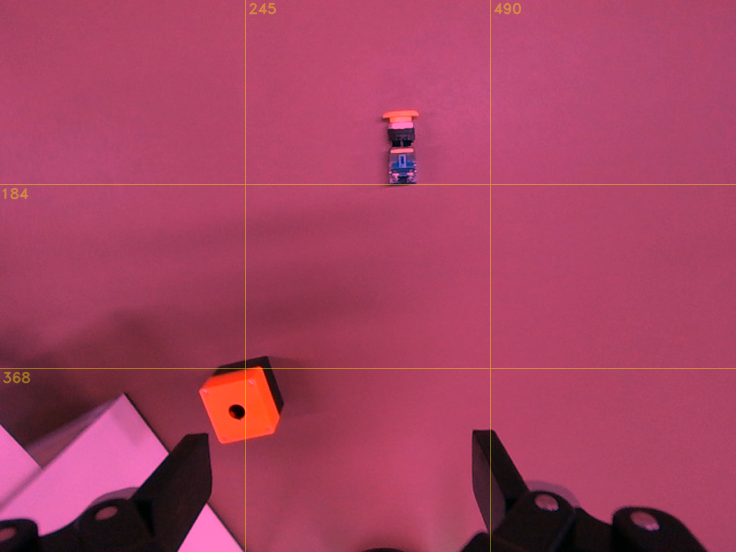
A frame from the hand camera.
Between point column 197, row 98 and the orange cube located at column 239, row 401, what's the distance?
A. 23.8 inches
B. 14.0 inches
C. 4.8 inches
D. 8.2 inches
B
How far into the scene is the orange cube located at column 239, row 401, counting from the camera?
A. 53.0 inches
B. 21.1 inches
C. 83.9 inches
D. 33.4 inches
B
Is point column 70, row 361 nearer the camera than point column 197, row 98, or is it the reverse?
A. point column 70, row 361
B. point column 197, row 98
B
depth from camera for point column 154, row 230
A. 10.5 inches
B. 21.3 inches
B
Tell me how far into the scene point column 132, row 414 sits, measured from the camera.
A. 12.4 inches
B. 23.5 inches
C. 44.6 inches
B
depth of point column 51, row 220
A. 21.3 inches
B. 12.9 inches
A
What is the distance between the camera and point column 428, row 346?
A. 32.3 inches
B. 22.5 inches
B
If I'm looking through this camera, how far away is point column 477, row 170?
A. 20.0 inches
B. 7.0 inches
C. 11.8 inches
A
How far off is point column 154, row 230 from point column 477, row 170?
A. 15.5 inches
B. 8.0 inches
A
